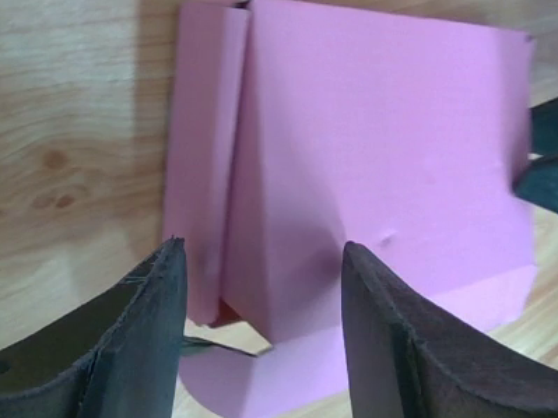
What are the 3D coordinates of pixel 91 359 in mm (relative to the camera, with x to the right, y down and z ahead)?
(-24, 19, 78)

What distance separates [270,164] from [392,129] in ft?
0.14

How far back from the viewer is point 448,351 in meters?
0.08

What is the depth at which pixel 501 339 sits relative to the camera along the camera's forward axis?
13.01 inches

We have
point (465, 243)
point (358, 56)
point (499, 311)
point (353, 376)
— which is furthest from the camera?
point (499, 311)

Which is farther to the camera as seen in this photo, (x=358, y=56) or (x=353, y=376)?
(x=358, y=56)

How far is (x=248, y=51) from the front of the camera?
5.36 inches

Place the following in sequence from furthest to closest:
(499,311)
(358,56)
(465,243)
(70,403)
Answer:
(499,311), (465,243), (358,56), (70,403)

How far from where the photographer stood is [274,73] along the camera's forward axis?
138 mm

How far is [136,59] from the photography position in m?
0.15

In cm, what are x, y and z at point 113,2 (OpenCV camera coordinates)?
(-3.9, -4.9, 13.9)

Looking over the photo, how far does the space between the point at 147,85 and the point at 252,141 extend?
3.4 centimetres

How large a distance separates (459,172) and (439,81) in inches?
1.12

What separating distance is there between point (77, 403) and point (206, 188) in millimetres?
85

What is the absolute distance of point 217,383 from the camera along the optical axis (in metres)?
0.16

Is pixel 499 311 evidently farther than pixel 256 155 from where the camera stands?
Yes

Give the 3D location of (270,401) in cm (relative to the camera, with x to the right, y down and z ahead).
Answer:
(-0.2, 4.9, 15.7)

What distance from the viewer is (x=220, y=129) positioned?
5.50 inches

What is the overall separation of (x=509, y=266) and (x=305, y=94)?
105 millimetres

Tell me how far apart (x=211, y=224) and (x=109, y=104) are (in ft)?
0.13

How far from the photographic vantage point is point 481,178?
192mm

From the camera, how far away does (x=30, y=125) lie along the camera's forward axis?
5.41 inches

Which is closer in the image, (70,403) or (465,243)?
(70,403)
